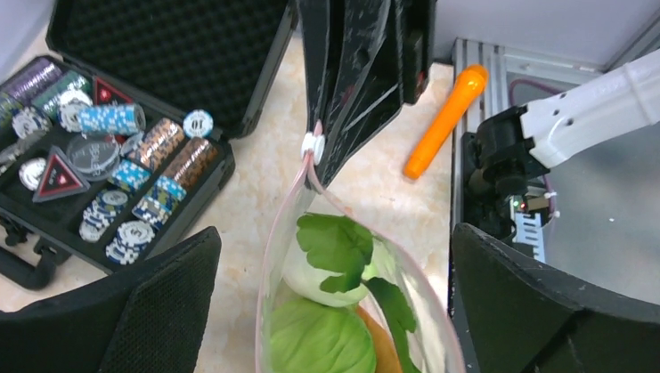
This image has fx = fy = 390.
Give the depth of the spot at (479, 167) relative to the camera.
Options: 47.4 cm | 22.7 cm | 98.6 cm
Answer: 47.4 cm
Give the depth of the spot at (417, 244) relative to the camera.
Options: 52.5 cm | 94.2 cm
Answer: 52.5 cm
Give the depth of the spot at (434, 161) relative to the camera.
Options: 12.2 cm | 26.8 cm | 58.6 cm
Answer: 58.6 cm
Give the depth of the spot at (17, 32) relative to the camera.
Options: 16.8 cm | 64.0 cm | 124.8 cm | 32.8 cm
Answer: 64.0 cm
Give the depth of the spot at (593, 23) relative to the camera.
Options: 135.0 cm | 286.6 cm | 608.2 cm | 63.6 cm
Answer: 63.6 cm
